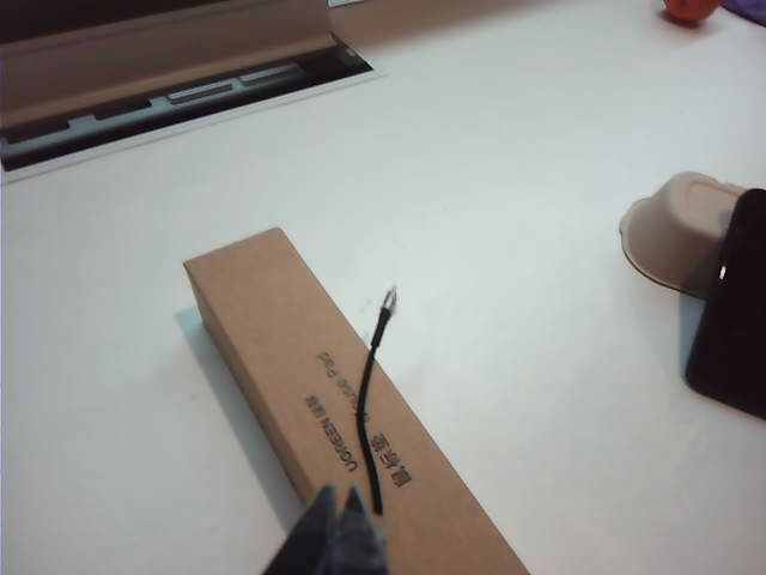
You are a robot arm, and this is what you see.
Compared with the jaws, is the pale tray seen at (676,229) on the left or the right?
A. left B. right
B
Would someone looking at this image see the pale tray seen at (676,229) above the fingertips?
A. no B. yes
B
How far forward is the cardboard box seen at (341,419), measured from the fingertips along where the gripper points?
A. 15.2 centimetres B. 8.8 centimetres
A
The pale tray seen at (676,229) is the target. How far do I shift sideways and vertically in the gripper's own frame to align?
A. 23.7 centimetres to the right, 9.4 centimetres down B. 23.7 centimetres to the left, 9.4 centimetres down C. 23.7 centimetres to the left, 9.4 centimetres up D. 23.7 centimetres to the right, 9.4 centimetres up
A
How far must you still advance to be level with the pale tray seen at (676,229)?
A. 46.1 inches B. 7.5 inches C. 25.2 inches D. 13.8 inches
D
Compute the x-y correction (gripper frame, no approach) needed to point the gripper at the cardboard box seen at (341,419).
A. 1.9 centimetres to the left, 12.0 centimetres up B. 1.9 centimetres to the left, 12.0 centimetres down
B
